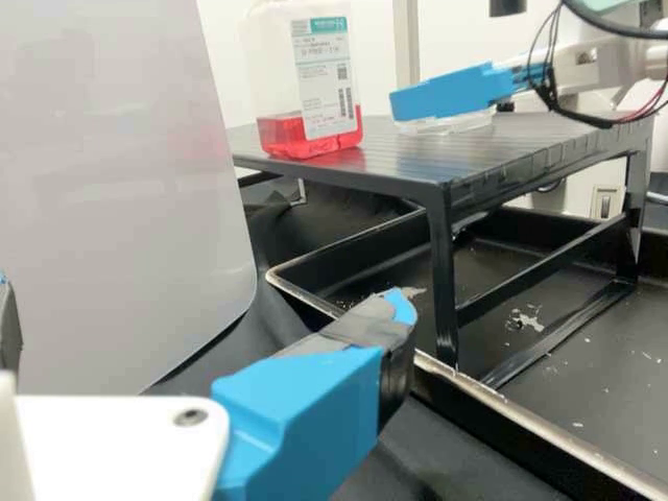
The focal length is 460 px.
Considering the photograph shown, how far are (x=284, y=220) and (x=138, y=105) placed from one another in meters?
0.392

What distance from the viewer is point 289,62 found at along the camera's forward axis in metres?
0.336

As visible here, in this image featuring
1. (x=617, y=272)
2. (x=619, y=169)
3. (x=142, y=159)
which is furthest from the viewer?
(x=619, y=169)

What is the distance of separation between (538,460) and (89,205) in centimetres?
28.8

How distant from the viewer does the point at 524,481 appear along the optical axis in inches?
9.14

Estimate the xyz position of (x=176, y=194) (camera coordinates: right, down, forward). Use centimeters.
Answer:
(-11.4, -4.2, 34.5)

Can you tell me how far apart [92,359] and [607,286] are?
0.401 metres

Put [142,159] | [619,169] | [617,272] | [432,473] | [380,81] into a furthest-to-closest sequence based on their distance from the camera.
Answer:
[380,81] > [619,169] > [617,272] > [142,159] > [432,473]

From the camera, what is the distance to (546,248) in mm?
468

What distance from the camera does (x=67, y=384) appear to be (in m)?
0.295

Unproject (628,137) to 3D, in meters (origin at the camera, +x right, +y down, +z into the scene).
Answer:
(0.207, -0.080, 0.330)

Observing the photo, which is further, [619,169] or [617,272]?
[619,169]

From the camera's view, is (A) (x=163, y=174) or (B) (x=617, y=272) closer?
(A) (x=163, y=174)

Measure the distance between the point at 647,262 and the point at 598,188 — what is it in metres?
0.169

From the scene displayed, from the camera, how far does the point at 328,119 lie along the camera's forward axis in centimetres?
35.6

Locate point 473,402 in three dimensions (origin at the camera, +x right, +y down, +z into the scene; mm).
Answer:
(74, 78, 245)

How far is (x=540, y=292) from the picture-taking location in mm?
404

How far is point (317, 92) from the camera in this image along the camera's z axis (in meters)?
0.346

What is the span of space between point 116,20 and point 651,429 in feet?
1.290

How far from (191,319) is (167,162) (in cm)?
12.3

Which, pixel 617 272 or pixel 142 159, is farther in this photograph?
pixel 617 272

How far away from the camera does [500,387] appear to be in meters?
0.304

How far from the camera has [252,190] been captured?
88.6 cm
